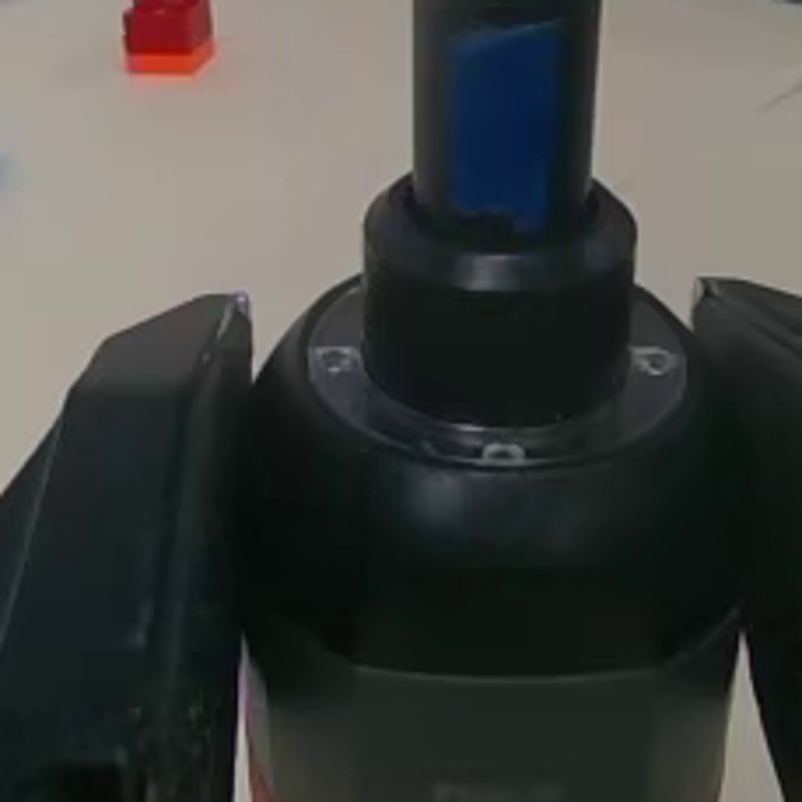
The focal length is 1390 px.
Based on the photo, the length of the blue-marked stub at x=506, y=71 is estimated at 1.1 centimetres.
The z-distance from the camera to the blue-marked stub at x=506, y=71 is 7.5 centimetres.
